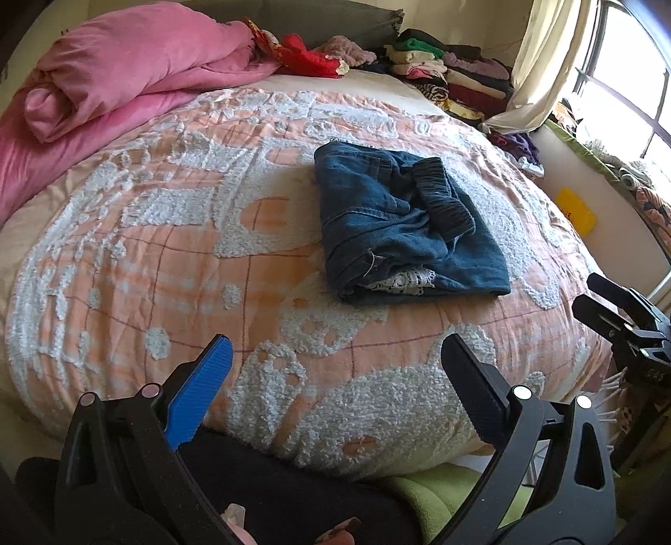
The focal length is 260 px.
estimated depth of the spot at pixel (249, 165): 29.2 centimeters.
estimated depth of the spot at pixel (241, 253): 20.5 centimeters.
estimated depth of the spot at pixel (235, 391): 15.6 centimeters.
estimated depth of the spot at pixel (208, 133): 30.8 centimeters.
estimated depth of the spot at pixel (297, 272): 20.6 centimeters.
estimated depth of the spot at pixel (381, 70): 135.3 centimeters.
